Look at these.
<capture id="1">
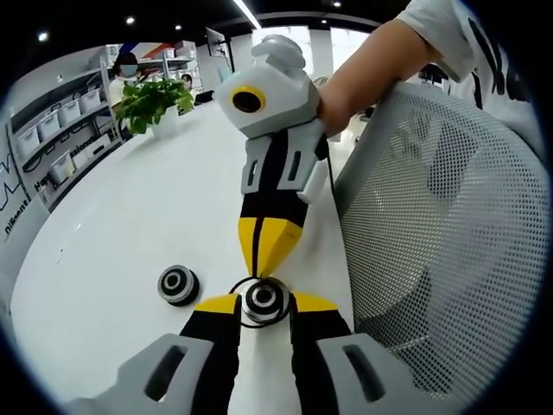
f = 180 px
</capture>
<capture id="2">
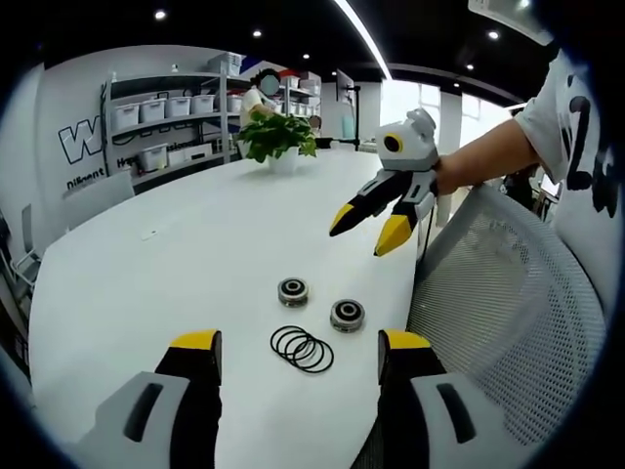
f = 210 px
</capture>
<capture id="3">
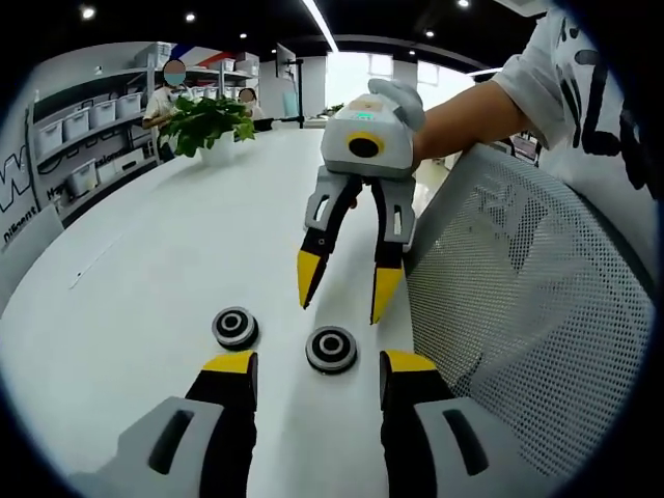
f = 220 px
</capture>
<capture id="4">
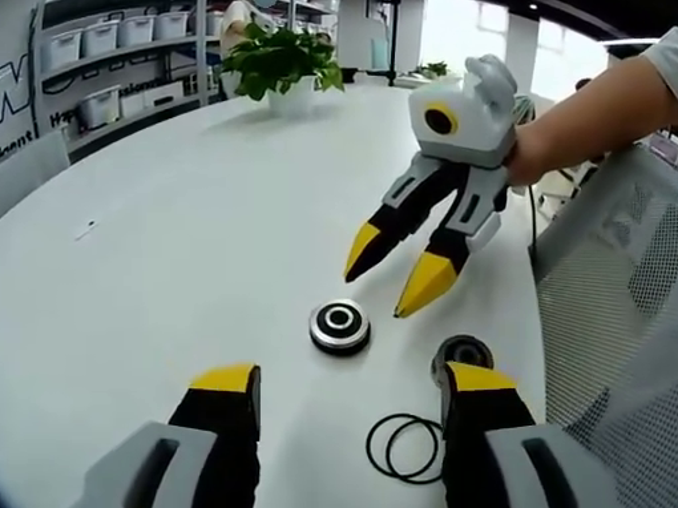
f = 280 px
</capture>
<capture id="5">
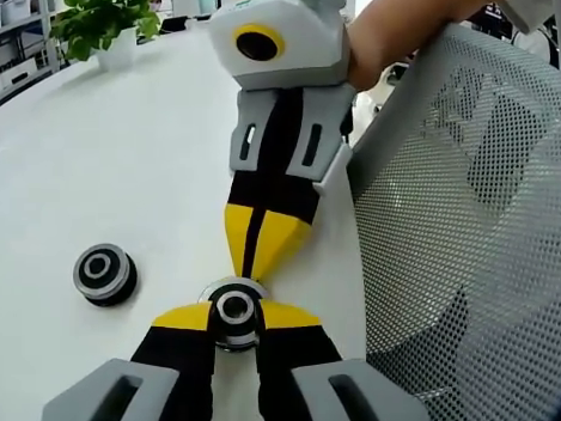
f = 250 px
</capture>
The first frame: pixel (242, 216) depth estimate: 15 centimeters
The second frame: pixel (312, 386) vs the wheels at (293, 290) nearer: pixel (312, 386)
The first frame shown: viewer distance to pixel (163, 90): 51 centimeters
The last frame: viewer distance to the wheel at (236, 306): 13 centimeters
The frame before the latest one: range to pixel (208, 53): 216 centimeters
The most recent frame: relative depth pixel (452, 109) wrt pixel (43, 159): -7 centimeters
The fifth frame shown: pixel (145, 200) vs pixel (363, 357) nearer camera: pixel (363, 357)
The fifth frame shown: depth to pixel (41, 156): 24 centimeters
